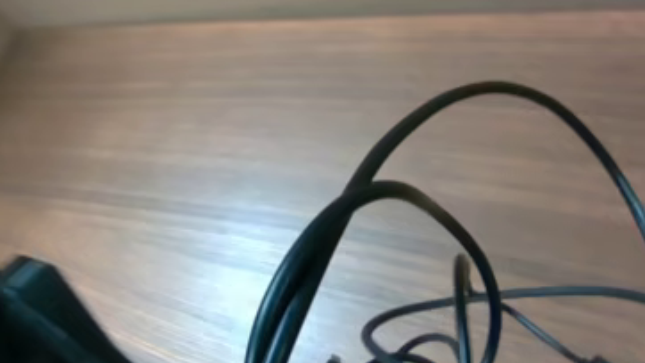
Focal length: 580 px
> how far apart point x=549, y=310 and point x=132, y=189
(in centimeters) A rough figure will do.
42 cm.
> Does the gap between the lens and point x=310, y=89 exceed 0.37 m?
Yes.
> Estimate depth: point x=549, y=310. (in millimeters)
394 mm.
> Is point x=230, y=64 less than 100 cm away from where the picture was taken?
Yes.
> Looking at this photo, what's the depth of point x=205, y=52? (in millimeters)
672 mm.
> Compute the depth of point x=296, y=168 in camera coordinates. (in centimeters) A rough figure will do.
54 cm.
